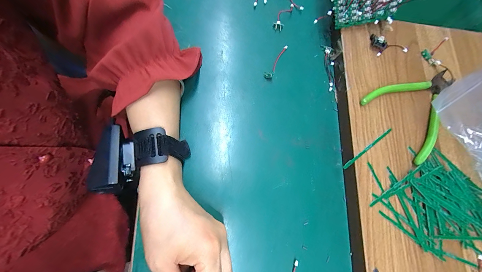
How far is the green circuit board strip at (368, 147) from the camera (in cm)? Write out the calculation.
Edge pixels: (342, 168), (391, 129)
Actual size ~ 7.9 cm
Size in pixels = sqrt((391 - 342)**2 + (168 - 129)**2) = 63 px
Focal length ~ 220 px
Depth = focal length * actual size / size in pixels = 220 * 7.9 / 63 = 27.6 cm
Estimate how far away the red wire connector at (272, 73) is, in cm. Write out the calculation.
Edge pixels: (285, 45), (267, 79)
Actual size ~ 5.6 cm
Size in pixels = sqrt((285 - 267)**2 + (79 - 45)**2) = 38 px
Depth = focal length * actual size / size in pixels = 220 * 5.6 / 38 = 32.4 cm
